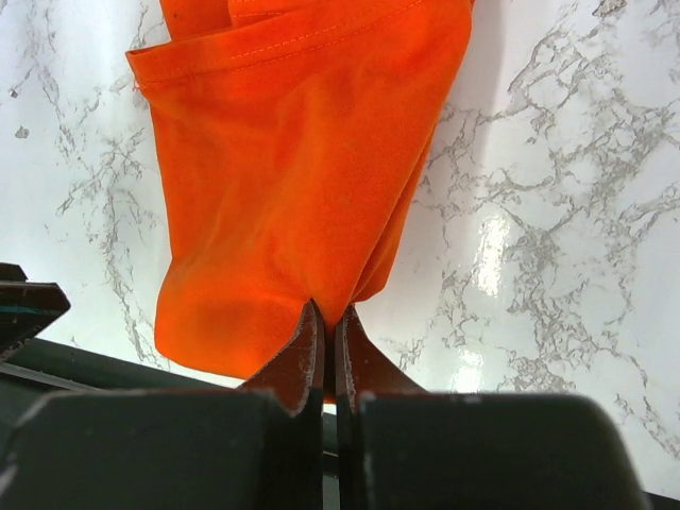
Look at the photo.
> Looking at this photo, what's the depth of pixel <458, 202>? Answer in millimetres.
The camera is 212 millimetres from pixel <458, 202>.
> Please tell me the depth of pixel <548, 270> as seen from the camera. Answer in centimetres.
Around 20.7 centimetres.
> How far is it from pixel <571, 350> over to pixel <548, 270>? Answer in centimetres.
That's roughly 4.3 centimetres.
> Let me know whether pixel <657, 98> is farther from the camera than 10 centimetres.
yes
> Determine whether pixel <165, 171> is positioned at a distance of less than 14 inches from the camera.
yes
